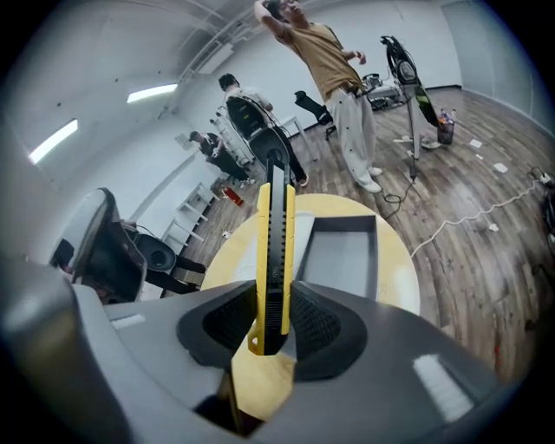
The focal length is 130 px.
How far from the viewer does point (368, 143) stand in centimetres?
83.0

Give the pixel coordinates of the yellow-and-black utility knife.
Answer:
[276, 234]

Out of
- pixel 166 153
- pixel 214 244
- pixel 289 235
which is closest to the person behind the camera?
pixel 289 235

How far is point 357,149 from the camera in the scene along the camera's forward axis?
2.631 feet

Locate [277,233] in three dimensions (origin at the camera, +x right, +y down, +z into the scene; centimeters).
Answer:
(0.2, 1.3, 10.1)

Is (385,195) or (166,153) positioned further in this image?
(166,153)

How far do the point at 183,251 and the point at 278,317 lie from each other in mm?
3321

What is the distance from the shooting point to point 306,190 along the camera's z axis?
1.44 metres

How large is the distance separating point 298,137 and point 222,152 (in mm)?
1771

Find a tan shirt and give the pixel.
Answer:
(334, 52)

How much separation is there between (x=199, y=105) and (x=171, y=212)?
9.194ft

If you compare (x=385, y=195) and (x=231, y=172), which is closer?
(x=385, y=195)

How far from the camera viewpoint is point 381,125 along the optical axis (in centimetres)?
138.7

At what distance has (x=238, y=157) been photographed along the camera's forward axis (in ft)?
11.24

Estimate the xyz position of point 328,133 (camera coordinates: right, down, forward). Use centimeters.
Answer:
(87.1, -138.2, 189.0)

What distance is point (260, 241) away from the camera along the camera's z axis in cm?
10.2

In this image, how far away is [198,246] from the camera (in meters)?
2.24

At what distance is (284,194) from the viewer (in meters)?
0.10

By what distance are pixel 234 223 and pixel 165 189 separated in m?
1.97
